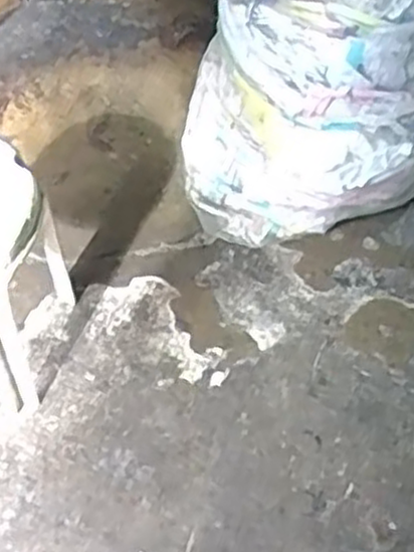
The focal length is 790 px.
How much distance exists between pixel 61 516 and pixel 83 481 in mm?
80

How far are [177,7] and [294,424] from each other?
59.07 inches

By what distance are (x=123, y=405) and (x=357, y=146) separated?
744 millimetres

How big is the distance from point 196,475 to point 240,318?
38.1cm

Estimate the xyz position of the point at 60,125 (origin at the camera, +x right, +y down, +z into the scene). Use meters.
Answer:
(-0.407, -0.419, 2.176)

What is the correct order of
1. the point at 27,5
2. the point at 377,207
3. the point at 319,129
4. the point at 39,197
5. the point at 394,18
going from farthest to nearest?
the point at 27,5, the point at 377,207, the point at 319,129, the point at 394,18, the point at 39,197

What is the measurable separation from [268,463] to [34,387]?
0.49 m

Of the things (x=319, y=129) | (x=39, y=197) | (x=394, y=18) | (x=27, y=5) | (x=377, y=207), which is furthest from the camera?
(x=27, y=5)

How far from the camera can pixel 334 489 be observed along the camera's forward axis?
150.7cm

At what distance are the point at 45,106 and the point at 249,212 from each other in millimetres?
710

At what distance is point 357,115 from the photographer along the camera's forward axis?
1.66 metres

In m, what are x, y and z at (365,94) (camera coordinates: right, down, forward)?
(0.331, -0.380, 1.636)

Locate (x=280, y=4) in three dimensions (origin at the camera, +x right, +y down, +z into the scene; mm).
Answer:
(151, -555, 1591)

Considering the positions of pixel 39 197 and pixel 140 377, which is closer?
pixel 39 197

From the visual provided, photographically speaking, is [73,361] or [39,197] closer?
[39,197]

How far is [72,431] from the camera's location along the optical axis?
156.5cm

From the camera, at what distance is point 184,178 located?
78.93 inches

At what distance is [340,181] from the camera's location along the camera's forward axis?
181.1 cm

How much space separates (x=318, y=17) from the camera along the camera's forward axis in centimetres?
157.3

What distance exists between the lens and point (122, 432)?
1.56m

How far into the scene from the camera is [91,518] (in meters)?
1.45

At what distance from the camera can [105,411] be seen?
1594mm

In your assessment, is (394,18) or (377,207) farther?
(377,207)
